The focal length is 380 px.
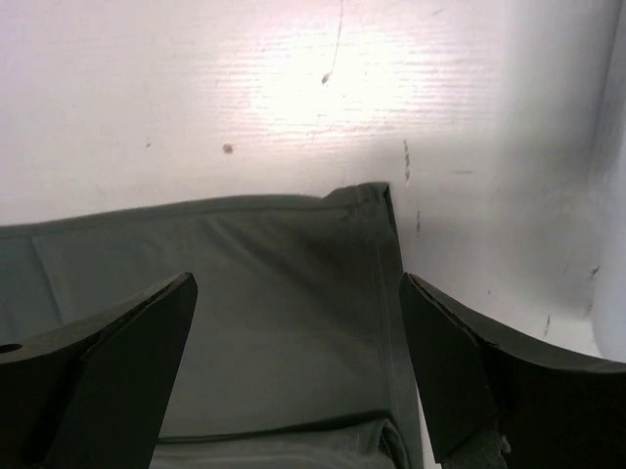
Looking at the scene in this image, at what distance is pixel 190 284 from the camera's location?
146 mm

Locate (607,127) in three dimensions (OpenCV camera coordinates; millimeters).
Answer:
(156, -60, 201)

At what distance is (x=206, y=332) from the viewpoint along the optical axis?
0.927ft

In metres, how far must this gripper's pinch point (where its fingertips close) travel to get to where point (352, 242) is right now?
0.10

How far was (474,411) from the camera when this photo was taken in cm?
8.3

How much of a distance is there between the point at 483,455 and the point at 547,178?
7.26 inches

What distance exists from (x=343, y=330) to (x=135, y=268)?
0.516 ft

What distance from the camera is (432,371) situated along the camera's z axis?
11.1cm

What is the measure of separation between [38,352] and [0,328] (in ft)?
1.08

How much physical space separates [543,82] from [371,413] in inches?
9.34

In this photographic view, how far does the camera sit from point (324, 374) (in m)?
0.27

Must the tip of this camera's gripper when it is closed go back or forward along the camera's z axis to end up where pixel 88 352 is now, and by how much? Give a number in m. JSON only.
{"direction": "back", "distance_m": 0.070}

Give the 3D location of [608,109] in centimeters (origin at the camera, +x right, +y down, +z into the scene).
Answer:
(15.5, -6.8, 19.8)

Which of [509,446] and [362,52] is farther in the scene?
[362,52]

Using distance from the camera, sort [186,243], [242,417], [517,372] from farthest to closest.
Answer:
[242,417] > [186,243] > [517,372]

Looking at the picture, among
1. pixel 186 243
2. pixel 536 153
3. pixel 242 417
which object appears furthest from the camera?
pixel 242 417

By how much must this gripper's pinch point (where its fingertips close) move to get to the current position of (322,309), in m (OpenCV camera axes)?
(0.012, 0.030, 0.111)

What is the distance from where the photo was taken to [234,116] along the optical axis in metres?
0.24

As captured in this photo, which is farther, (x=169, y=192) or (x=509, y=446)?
(x=169, y=192)

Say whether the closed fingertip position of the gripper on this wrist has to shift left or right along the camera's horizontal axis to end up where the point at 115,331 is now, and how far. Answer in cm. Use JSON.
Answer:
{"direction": "left", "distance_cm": 4.1}

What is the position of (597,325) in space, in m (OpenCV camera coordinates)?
(0.174, 0.052, 0.231)

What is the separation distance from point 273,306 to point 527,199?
173mm

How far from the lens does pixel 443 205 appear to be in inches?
9.03

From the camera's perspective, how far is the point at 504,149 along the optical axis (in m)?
0.21

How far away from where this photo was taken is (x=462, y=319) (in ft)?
0.32

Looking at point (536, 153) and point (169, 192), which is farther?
point (169, 192)

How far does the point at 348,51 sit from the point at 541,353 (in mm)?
193
